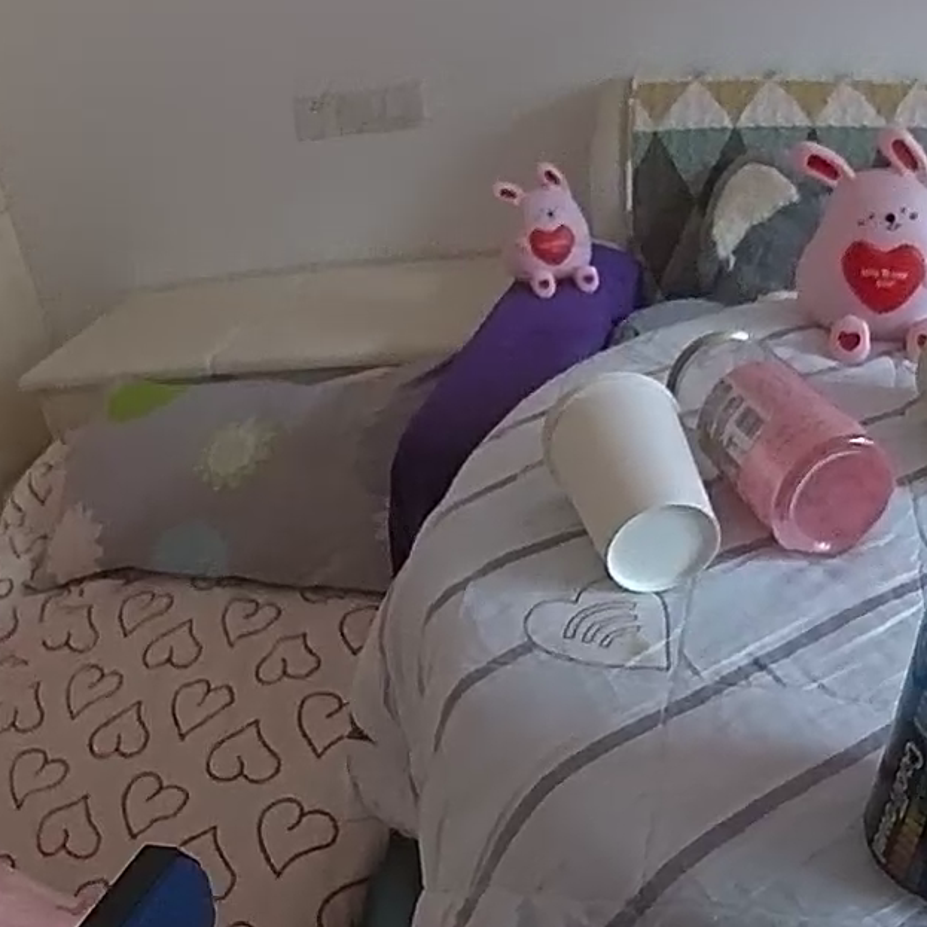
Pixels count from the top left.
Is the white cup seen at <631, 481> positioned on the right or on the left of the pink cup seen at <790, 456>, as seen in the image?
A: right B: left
B
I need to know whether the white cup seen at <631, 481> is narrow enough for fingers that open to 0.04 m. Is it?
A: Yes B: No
B
